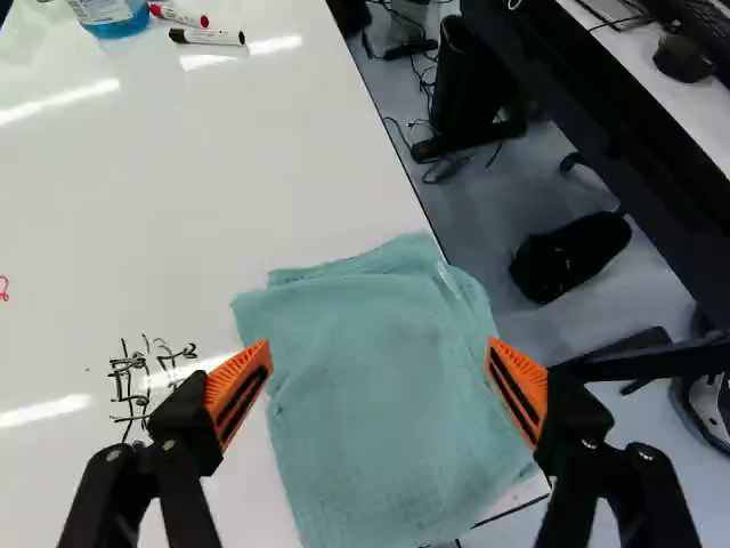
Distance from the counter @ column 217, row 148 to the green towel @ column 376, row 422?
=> approximately 36.0 centimetres
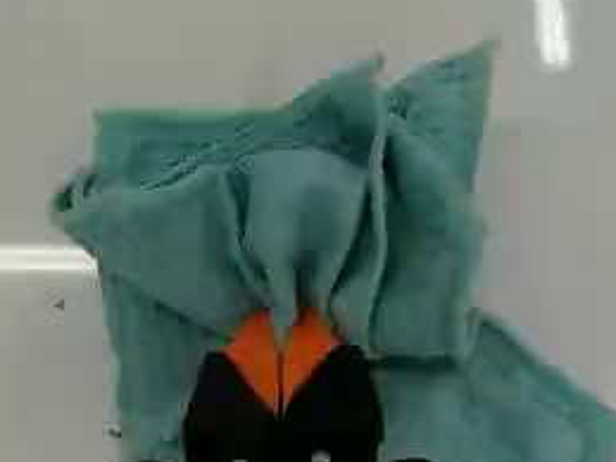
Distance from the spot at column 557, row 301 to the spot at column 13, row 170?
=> approximately 22.5 centimetres
